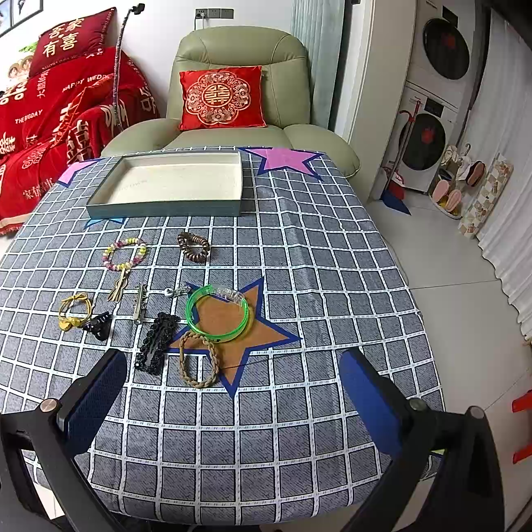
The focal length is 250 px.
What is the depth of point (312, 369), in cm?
26.5
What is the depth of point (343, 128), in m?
1.106
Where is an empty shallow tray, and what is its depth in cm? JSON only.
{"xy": [165, 207], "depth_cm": 40.6}
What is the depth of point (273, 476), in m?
0.193
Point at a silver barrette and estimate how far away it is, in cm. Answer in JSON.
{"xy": [139, 305], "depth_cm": 30.7}
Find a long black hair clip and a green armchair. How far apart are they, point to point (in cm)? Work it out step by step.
Long black hair clip: at (157, 340), depth ≈ 28.0 cm
Green armchair: at (286, 82), depth ≈ 99.0 cm
Difference in the image plane ≈ 116.0 cm
Depth difference = 99.0 − 28.0 = 71.0 cm
Total distance = √(difference in the image plane² + depth difference²) = √(116.0² + 71.0²) = 136.0 cm
